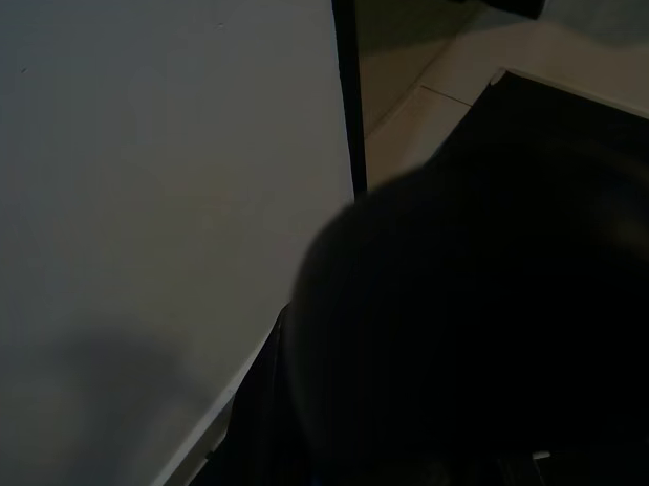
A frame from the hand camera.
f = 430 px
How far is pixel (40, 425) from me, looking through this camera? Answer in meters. 0.339
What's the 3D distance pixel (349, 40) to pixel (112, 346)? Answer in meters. 0.352
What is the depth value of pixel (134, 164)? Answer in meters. 0.283
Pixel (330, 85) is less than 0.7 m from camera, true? Yes
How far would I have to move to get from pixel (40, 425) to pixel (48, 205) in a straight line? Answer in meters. 0.201
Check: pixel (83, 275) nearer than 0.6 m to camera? Yes
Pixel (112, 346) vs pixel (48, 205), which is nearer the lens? pixel (48, 205)
